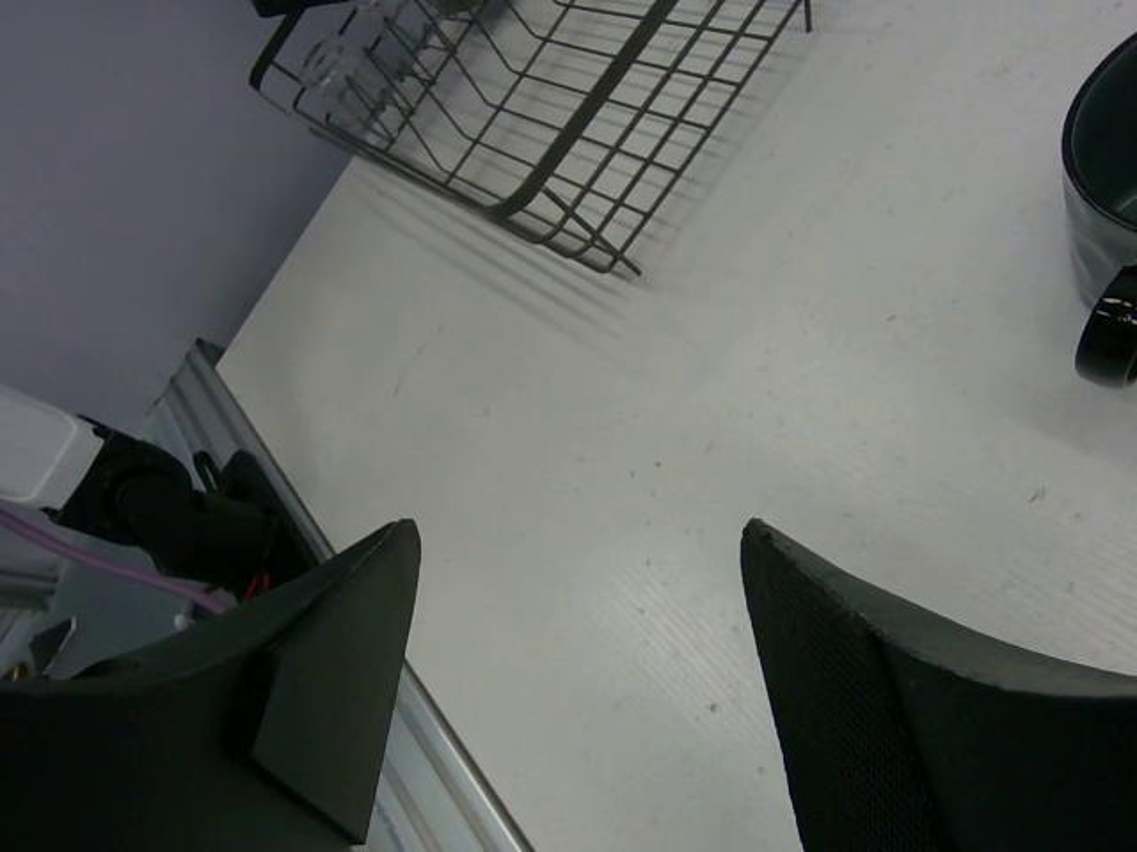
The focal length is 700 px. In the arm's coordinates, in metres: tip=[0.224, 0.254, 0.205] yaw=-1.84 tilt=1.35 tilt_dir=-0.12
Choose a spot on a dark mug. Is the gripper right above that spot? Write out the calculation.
Dark mug: pixel (1098, 134)
Where the gripper would land: (831, 635)
Error right in the image ≈ 0.132 m
Error up in the image ≈ 0.145 m
Image right, in the arm's axes = (cos(yaw), sin(yaw)) = (cos(-1.84), sin(-1.84)) = (-0.266, -0.964)
Image up, in the arm's axes = (-sin(yaw), cos(yaw)) = (0.964, -0.266)
Move = error right * image right + error up * image up = 0.132 * (-0.266, -0.964) + 0.145 * (0.964, -0.266) = (0.105, -0.166) m
Target = tip + move = (0.224, 0.254) + (0.105, -0.166) = (0.329, 0.088) m
Distance to move = sqrt(0.105^2 + (-0.166)^2) = 0.196 m
Lined up (within 0.02 m)? 0.196 >= 0.02, so no
